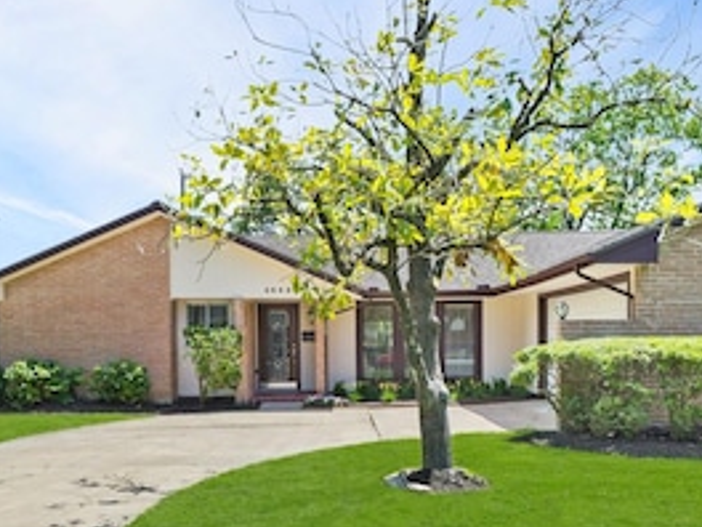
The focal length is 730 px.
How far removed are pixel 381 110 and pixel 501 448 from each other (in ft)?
15.2

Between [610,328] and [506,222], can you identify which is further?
[610,328]

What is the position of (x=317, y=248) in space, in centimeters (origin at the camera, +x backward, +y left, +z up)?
(-857, 38, 13)

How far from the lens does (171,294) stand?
56.7ft

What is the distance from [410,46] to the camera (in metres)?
8.29

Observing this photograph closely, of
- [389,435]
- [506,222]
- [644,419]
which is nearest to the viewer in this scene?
[506,222]

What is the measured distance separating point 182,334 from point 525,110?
11895 millimetres

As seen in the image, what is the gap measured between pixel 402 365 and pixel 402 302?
35.0 feet

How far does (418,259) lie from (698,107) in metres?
3.49

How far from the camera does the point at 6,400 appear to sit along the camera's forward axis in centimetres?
1654

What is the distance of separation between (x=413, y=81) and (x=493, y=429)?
631 centimetres

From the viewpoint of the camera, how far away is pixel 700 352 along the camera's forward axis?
30.9 feet

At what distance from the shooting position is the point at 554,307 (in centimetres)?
1552

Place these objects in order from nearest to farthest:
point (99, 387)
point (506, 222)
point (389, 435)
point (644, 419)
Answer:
1. point (506, 222)
2. point (644, 419)
3. point (389, 435)
4. point (99, 387)

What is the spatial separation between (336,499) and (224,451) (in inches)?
150

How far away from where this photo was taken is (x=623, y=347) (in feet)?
32.4

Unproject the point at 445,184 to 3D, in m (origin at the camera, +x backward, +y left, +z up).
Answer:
(-7.74, -0.98, 0.77)

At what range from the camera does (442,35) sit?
8.13m

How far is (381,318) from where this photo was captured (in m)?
18.7

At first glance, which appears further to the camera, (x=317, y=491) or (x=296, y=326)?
(x=296, y=326)

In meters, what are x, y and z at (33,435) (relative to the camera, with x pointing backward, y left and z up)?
(-12.47, 5.49, -3.00)

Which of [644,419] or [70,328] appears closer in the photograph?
[644,419]

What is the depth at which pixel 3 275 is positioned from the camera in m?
17.4
